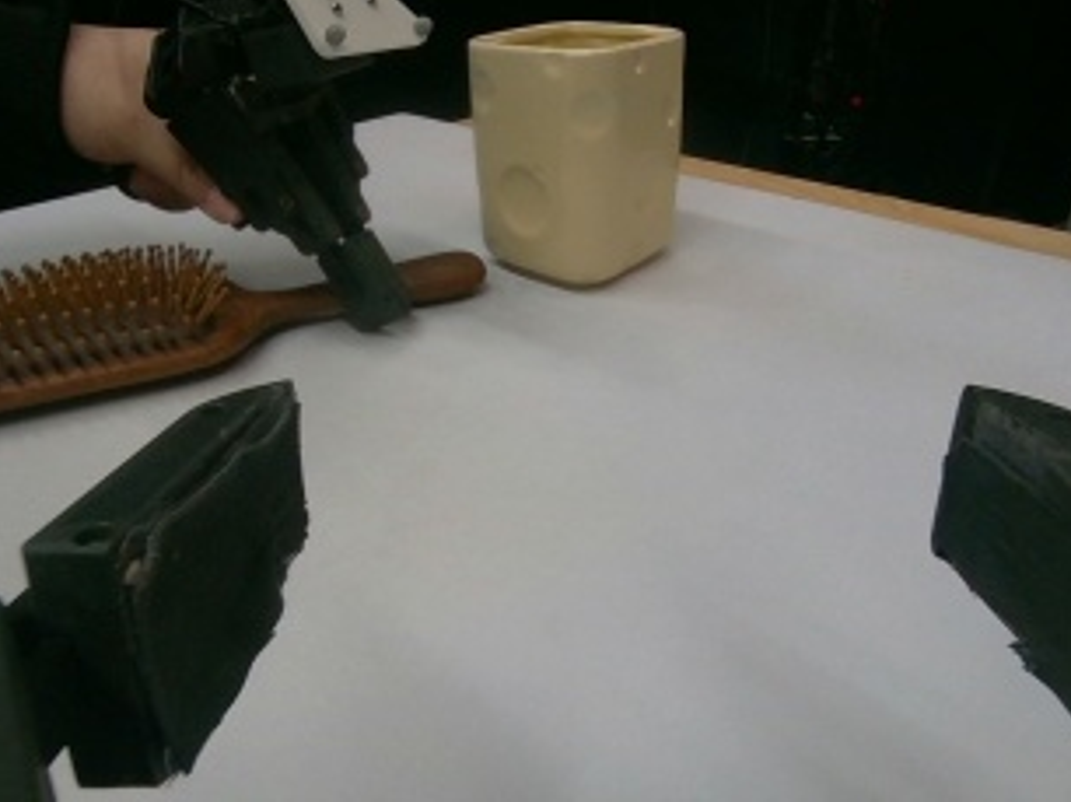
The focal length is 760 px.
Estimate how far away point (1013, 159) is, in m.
1.493
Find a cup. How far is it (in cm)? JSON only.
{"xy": [582, 127], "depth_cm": 32.4}
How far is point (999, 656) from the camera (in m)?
0.185
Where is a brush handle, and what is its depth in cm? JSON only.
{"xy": [425, 281], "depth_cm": 35.5}
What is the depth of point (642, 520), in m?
0.232
